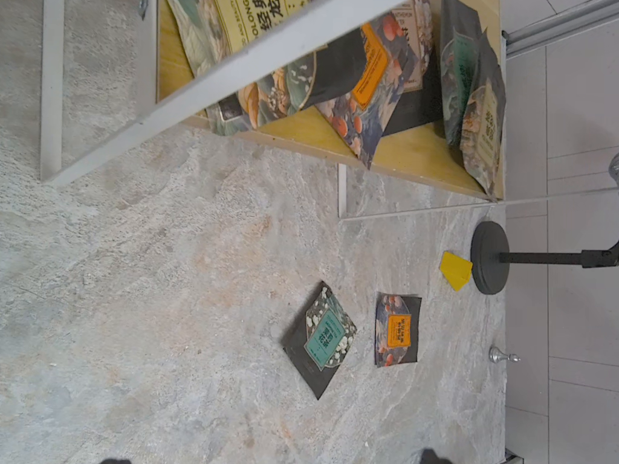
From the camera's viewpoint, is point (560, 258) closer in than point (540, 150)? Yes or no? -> Yes.
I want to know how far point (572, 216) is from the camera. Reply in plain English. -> 73.3 cm or so.
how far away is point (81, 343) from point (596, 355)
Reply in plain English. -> About 76.5 cm.
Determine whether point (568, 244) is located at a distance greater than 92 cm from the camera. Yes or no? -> No.
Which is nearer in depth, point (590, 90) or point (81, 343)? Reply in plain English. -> That's point (81, 343).
